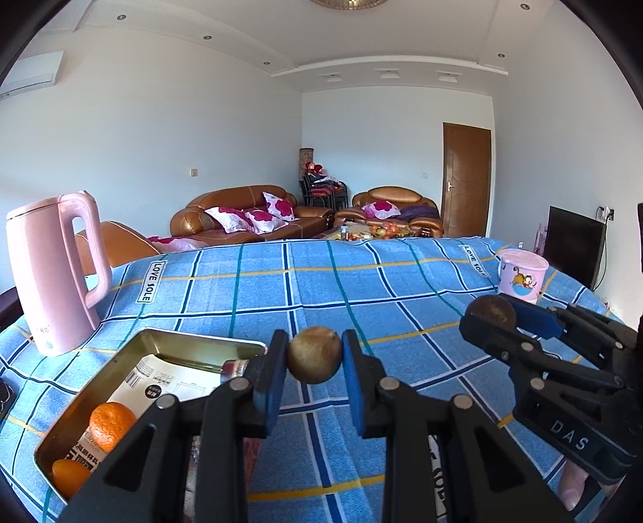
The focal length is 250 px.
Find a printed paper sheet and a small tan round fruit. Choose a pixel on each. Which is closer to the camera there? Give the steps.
Printed paper sheet: at (161, 382), depth ≈ 19.4 cm
Small tan round fruit: at (314, 360), depth ≈ 10.2 cm
Comparison: 10.2 < 19.4
Answer: small tan round fruit
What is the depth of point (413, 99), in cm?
314.3
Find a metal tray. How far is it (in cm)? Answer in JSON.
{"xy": [193, 340], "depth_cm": 20.7}
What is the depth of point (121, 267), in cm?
36.8
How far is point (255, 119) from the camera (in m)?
2.962
